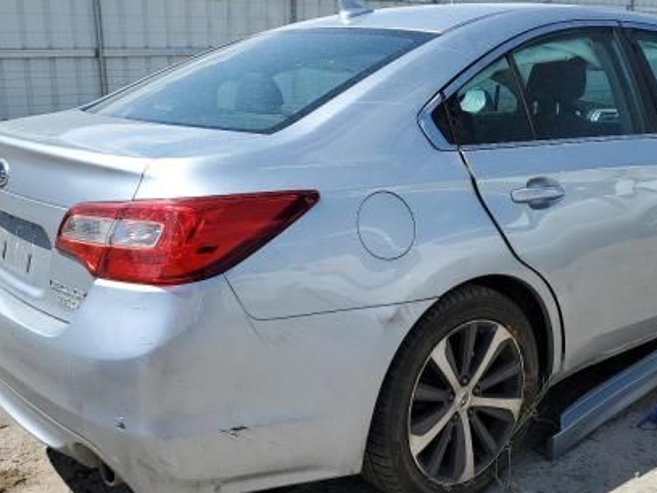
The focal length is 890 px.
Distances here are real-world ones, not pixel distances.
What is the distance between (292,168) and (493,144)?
81 cm

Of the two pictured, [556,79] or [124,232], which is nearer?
[124,232]

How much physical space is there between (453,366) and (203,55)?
72.0 inches

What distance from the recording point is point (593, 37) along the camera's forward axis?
350cm

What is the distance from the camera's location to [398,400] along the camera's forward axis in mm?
2642

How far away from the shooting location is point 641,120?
3.50 metres

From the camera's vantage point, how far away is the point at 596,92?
3.42 metres

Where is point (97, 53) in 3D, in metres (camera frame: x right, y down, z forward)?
(-2.94, -2.45, 11.86)

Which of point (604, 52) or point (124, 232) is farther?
point (604, 52)

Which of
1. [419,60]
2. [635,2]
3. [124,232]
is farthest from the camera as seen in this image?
[635,2]

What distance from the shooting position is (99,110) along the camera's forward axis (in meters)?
3.46

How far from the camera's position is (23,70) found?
1139cm

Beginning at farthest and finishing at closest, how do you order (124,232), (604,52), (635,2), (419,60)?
1. (635,2)
2. (604,52)
3. (419,60)
4. (124,232)

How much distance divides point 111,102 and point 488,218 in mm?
1605

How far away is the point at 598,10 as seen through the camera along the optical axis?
363 cm

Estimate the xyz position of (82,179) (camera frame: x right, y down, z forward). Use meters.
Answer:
(-0.66, -0.18, 2.48)

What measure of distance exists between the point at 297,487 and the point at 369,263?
105 centimetres

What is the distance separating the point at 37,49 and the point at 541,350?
31.9 feet

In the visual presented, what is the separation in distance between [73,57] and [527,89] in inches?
377

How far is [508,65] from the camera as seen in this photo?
3.13 meters

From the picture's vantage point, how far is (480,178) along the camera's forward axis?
9.25 ft

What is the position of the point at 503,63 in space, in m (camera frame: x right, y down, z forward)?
(0.61, -0.64, 3.12)
